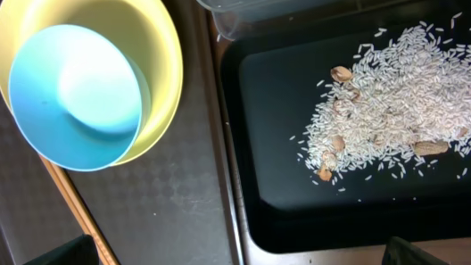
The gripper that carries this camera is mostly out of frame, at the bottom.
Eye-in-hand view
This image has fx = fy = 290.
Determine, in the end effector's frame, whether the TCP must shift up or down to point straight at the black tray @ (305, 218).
To aim directly at the black tray @ (305, 218), the end effector must shift, in its own frame, down.

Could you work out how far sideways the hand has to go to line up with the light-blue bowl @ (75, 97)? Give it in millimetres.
It comes to 162 mm to the left.

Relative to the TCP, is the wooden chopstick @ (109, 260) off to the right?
no

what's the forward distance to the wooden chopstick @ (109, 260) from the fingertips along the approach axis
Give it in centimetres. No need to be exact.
18 cm ahead.

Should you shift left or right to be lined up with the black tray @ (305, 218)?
Right, that's it.

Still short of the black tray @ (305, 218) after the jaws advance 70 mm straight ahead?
yes

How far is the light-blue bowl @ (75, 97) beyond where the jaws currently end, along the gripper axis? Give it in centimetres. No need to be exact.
About 21 cm.

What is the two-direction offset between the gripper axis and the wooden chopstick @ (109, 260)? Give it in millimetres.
You'd move 146 mm to the left and 174 mm down.

